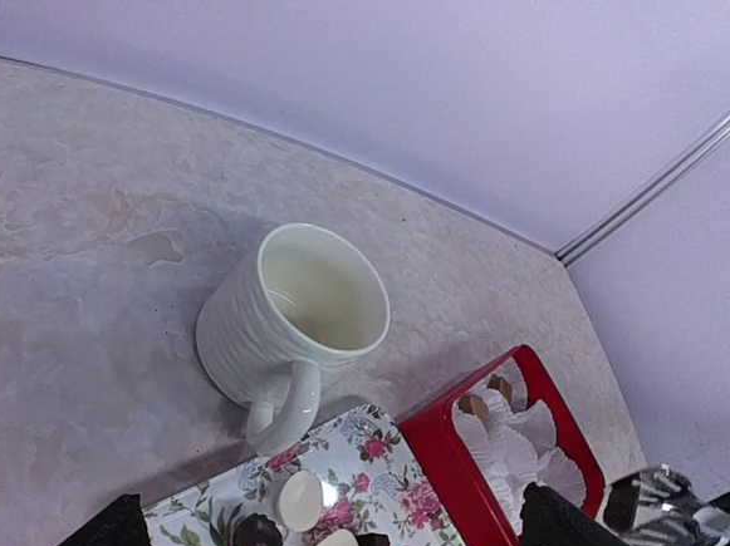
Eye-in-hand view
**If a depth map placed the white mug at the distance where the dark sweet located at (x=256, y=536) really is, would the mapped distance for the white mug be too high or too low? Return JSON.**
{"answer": "too low"}

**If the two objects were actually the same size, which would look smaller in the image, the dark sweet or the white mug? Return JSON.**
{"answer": "the white mug"}

